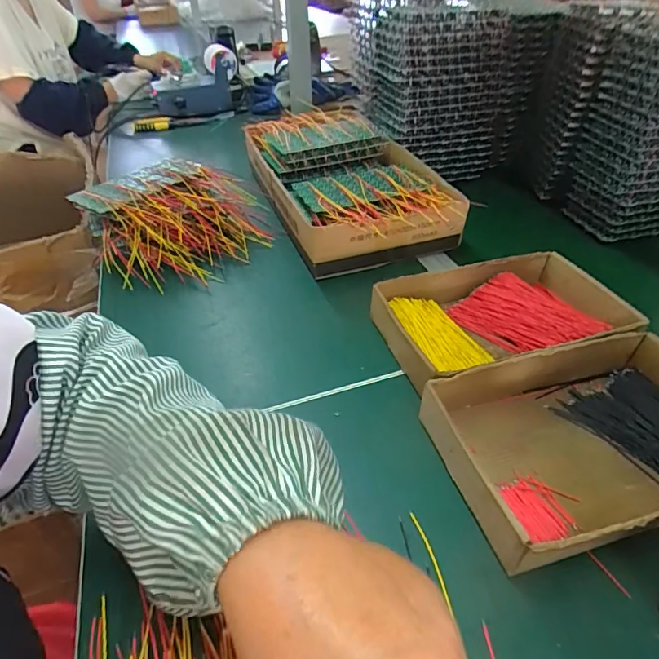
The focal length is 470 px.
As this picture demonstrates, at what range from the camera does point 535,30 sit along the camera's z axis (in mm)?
757

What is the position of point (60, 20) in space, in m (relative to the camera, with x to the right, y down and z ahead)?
(-0.816, -0.937, 1.428)

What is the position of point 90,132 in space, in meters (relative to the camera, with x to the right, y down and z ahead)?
(-0.661, -0.544, 1.300)

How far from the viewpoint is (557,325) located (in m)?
0.472

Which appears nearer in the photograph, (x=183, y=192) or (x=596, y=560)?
(x=596, y=560)

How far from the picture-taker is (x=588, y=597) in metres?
0.297

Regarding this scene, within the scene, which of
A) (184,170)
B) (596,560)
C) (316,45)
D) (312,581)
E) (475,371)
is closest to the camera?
(312,581)

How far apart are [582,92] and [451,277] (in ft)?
1.252

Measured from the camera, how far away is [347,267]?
23.48 inches

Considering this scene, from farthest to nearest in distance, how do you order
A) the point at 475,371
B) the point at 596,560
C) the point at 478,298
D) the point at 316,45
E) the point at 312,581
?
the point at 316,45 > the point at 478,298 > the point at 475,371 > the point at 596,560 > the point at 312,581

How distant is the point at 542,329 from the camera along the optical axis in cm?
47.4

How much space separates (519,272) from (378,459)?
29.7 centimetres

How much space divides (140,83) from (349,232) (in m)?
1.085

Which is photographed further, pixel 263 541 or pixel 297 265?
pixel 297 265

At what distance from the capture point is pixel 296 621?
0.511ft

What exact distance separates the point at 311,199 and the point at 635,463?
46.9 cm

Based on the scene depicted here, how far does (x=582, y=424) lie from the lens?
401 mm

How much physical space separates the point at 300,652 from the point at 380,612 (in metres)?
0.029

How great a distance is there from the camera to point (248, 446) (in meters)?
0.208

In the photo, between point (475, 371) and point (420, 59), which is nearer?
point (475, 371)

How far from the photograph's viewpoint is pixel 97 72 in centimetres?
148.1

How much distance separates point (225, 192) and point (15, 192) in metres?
0.648

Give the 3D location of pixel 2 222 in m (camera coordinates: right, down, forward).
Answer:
(-0.725, -0.238, 1.045)
